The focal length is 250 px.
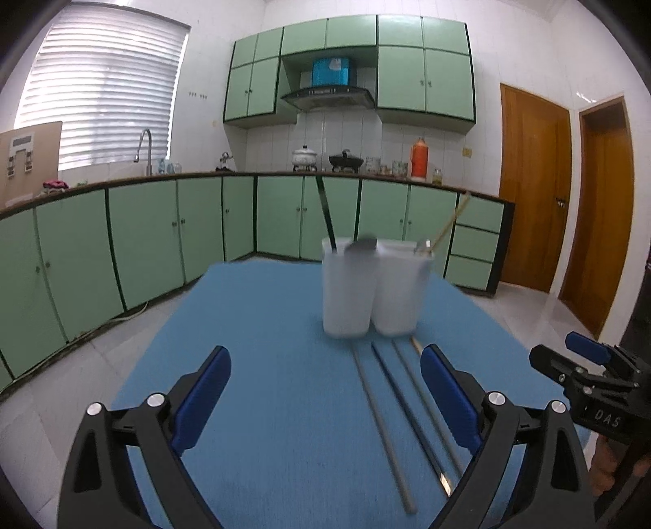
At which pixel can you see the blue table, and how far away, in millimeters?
[265,325], 342 millimeters

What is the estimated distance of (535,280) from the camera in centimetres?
187.3

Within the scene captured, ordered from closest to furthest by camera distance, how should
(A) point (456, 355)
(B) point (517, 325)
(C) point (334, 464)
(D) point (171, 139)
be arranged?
(C) point (334, 464)
(A) point (456, 355)
(B) point (517, 325)
(D) point (171, 139)

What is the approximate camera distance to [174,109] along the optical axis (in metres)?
1.437

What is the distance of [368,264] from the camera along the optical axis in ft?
0.963

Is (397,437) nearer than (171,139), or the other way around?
(397,437)

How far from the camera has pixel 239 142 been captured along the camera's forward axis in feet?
7.622

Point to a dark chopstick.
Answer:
(326, 211)

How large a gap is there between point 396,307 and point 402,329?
3.9 cm

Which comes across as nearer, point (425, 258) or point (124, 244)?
point (425, 258)

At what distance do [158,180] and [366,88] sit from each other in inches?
77.82

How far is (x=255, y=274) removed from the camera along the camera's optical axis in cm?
51.2

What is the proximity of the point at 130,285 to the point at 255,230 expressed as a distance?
4.154ft

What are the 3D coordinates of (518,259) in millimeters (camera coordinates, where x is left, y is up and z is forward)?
(-1866, 177, 1894)

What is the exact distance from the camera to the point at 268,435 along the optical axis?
0.181 m

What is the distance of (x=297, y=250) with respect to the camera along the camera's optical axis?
209.1cm

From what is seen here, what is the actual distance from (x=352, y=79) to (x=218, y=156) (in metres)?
1.484

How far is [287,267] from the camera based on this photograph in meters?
0.563

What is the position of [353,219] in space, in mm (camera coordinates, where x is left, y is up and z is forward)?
(-208, 432, 1830)

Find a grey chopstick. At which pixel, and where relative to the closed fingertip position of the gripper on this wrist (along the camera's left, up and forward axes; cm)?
(381, 423), offset (-5.1, -10.0, 6.8)
